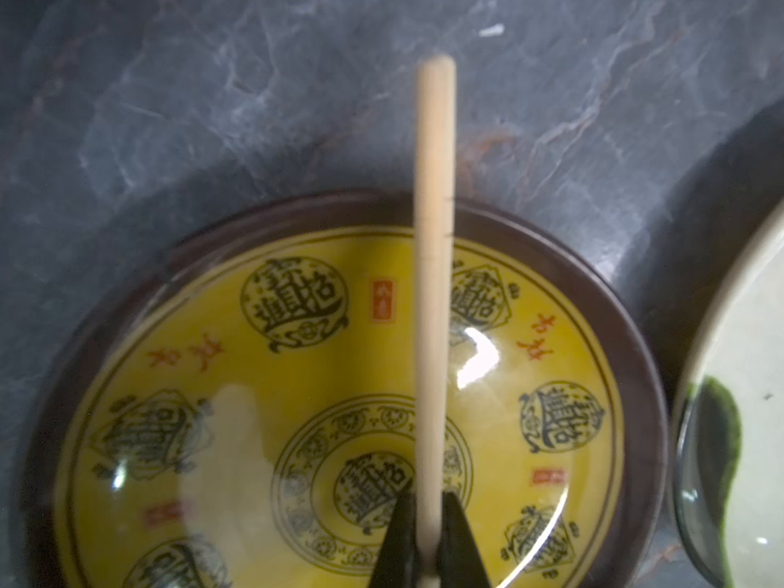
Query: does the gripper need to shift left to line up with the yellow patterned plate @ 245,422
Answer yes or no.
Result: yes
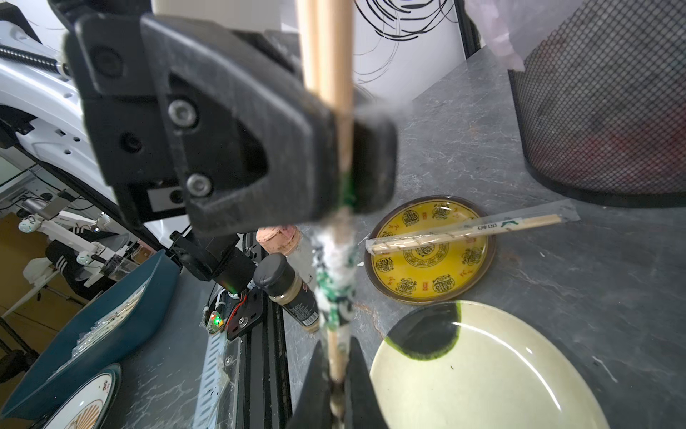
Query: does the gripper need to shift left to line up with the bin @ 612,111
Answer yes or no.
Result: no
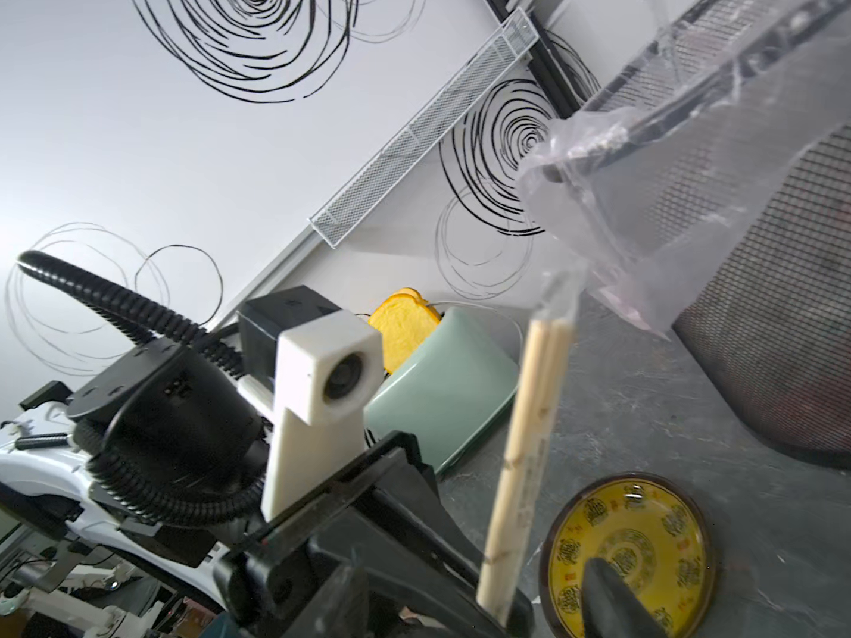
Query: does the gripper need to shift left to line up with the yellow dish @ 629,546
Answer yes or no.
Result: no
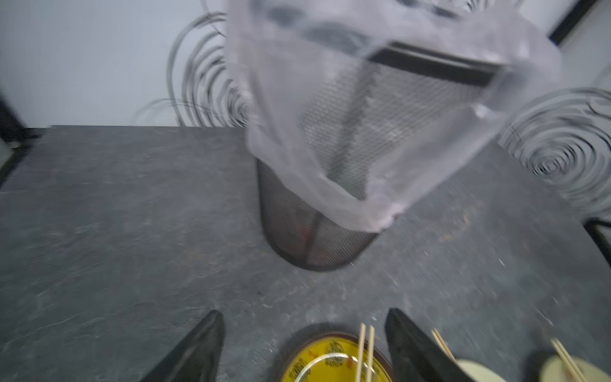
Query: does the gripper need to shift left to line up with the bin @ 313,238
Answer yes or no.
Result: no
